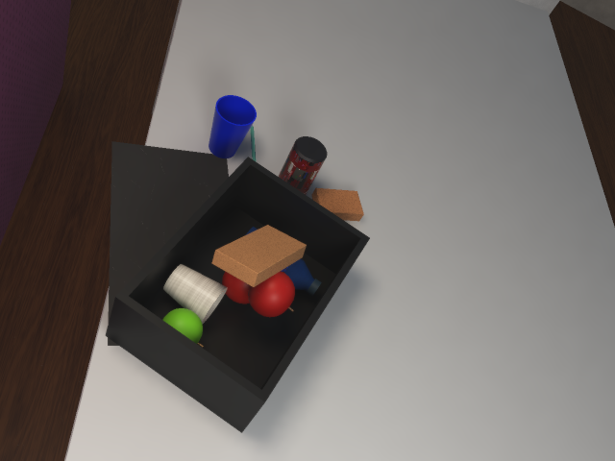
Operator: Could you tell me how far apart the box seen at [258, 254] and the can seen at [304, 163] really are? No need to be exact. Tell me briefly.
Robot: ~0.3 m
Operator: How far away from the viewer does the cup seen at [194, 291] sit? No need to be exact. Tell me briefly.
Robot: 1.1 m from the camera.
Operator: Does the box seen at [258, 254] or the can seen at [304, 163] sit farther from the camera? Tell me briefly.
Robot: Farther: the can
Operator: Give me the depth of the spot at pixel [247, 316]. No need to be exact. Tell me briefly.
Robot: Maybe 1.2 m.
